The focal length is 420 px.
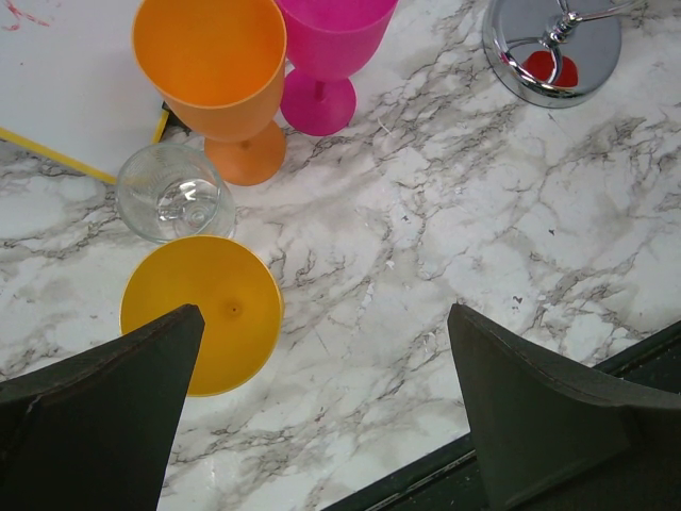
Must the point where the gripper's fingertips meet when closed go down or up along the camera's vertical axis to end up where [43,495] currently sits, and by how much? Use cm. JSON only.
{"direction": "down", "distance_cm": 2.2}

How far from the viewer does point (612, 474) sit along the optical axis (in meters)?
0.06

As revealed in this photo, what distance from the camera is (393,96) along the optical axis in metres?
0.42

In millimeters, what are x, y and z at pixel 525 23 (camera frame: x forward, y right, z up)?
(430, 189, 246)

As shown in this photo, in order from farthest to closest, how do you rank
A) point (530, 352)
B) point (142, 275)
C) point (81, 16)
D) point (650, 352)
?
point (650, 352) → point (81, 16) → point (142, 275) → point (530, 352)

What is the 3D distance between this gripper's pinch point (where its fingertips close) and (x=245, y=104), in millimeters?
146

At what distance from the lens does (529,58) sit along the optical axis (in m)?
0.42

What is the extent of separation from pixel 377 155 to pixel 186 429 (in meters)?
0.31

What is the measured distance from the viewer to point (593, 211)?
431 mm

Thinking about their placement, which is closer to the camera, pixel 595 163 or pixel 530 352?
pixel 530 352

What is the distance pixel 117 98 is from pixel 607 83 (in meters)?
0.48

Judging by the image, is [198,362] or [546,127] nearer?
[198,362]

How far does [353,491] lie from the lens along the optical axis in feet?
1.23

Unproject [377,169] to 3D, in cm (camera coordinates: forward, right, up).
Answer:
(40.8, 3.2, 8.9)

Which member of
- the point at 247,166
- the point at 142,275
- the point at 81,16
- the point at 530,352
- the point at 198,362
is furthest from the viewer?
the point at 247,166

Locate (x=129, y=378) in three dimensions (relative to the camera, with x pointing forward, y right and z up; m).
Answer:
(0.098, -0.051, -0.028)

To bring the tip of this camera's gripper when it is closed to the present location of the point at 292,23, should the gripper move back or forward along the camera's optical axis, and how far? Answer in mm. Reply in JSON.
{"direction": "forward", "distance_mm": 97}

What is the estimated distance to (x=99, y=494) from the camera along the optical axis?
87 millimetres

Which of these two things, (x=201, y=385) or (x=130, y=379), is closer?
(x=130, y=379)

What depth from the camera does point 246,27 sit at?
26.9 cm

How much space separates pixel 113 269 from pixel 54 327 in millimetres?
69

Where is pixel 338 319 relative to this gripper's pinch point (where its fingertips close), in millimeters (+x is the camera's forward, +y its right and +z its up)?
(240, 2, -36)

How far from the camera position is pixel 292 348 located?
38.2 centimetres

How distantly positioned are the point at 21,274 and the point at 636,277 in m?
0.59

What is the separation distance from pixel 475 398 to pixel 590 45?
0.46 meters

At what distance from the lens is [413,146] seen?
0.41 m

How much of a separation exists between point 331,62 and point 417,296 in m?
0.22
